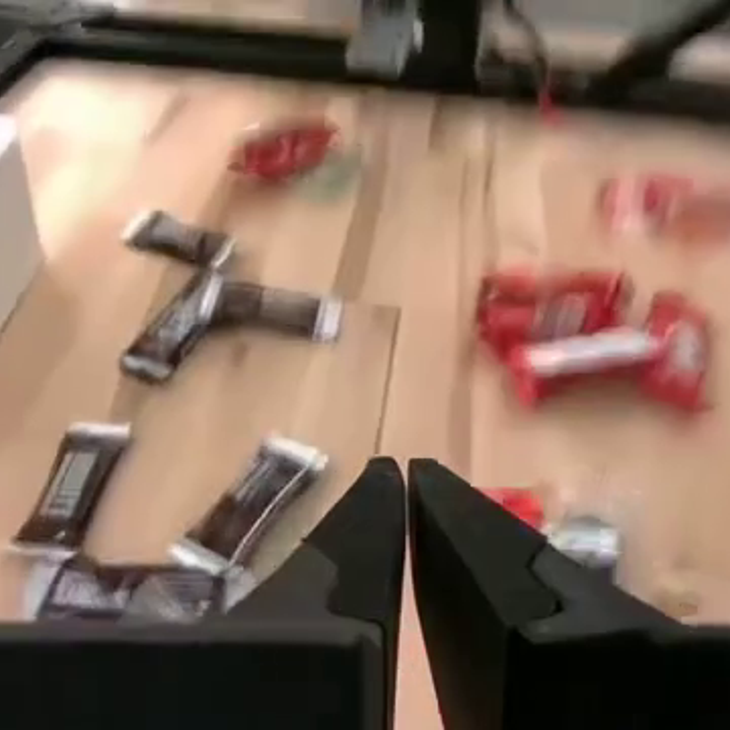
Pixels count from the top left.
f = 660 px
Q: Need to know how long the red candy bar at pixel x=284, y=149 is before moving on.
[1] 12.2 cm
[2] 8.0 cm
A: [2]
